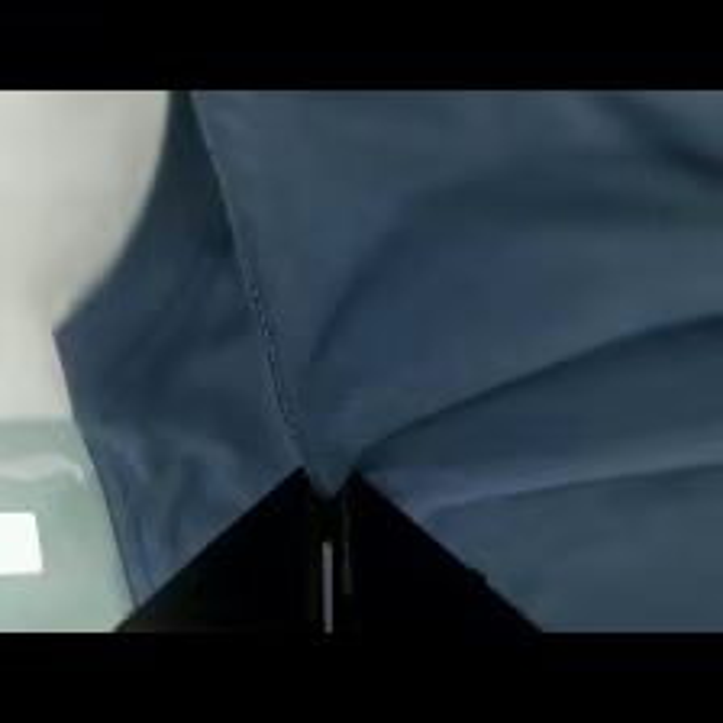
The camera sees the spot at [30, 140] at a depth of 8.7 in.
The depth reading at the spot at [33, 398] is 10.0 in.
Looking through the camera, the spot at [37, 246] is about 9.2 in away.
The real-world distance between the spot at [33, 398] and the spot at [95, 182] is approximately 3.0 in.
